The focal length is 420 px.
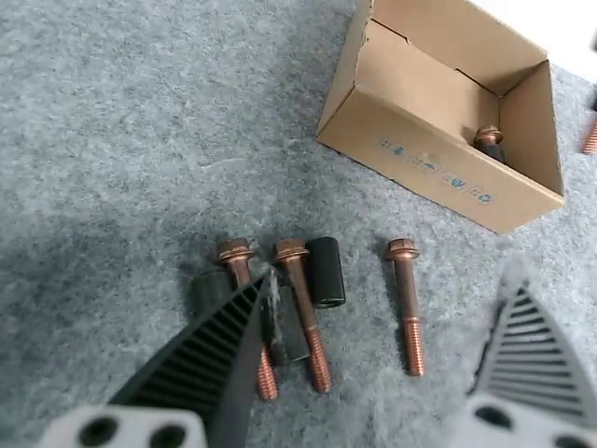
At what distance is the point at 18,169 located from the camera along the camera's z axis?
7.17 inches

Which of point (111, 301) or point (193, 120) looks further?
point (193, 120)

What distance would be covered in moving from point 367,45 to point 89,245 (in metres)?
0.247

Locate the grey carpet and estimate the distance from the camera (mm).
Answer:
(113, 140), 207 mm

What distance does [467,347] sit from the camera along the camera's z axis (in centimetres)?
23.8

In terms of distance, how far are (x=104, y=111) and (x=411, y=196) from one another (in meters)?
0.186

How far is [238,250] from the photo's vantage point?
0.194m

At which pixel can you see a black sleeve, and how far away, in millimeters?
[325, 272], 207 millimeters

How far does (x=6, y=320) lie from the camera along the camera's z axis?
0.519 feet

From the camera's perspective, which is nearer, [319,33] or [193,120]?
[193,120]

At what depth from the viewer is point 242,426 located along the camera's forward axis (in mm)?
99

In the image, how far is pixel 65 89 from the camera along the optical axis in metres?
0.208

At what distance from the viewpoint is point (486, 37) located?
0.325 metres

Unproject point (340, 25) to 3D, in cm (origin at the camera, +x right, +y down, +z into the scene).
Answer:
(3.2, -15.1, 32.2)

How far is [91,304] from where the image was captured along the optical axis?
6.78 inches

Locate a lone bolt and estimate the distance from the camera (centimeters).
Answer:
(407, 303), 22.6 centimeters

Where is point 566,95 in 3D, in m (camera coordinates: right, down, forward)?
(0.269, -0.128, 0.423)

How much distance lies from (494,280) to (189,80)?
223mm

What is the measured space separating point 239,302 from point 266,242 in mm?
100
